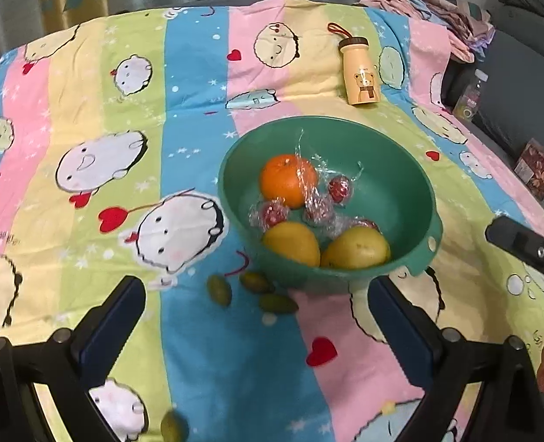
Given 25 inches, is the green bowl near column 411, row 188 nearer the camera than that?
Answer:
yep
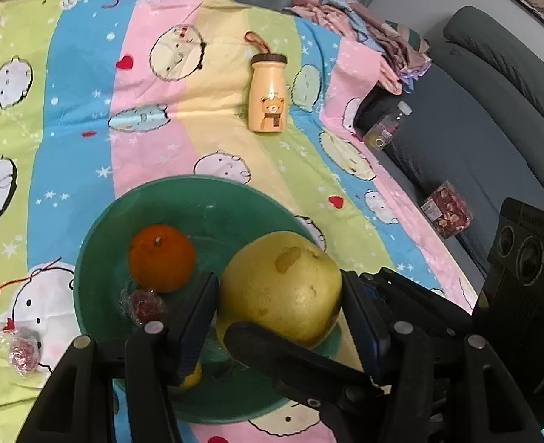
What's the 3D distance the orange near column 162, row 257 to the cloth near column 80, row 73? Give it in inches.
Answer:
12.1 inches
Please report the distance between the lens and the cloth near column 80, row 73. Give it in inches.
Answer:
10.0 inches
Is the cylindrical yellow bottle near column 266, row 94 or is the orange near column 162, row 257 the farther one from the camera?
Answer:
the cylindrical yellow bottle
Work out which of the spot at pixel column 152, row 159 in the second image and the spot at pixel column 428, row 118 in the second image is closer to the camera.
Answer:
the spot at pixel column 152, row 159 in the second image
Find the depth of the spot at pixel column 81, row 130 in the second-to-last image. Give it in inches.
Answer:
15.3 inches
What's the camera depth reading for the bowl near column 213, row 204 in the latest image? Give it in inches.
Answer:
9.9 inches
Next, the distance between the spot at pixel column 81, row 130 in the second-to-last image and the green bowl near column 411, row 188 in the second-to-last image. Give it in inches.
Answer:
21.4 inches
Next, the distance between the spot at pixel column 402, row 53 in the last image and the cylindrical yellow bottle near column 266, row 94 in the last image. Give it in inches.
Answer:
17.0 inches
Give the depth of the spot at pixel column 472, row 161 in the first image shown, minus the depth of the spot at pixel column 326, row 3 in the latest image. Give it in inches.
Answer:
-2.5 inches
